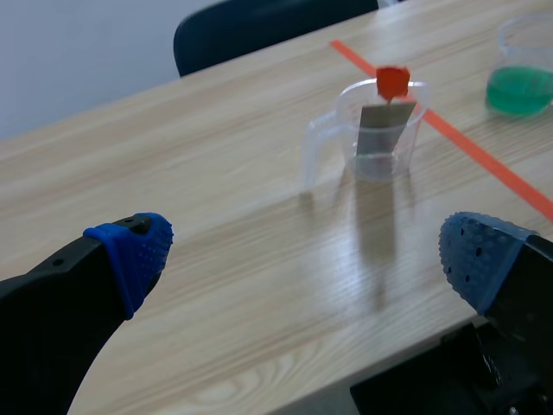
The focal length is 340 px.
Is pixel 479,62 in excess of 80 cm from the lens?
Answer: No
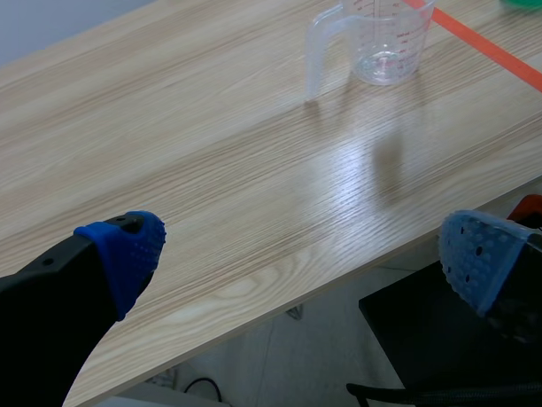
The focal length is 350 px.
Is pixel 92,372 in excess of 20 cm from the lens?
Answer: Yes
